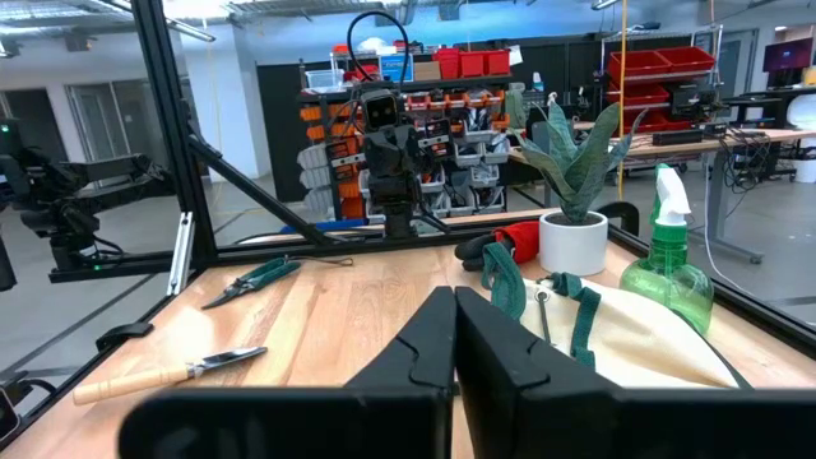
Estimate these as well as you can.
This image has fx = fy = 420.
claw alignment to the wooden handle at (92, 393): left by 312 mm; down by 222 mm
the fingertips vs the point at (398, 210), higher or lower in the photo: lower
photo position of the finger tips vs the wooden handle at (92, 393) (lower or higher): higher
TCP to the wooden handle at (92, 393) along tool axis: 212 mm
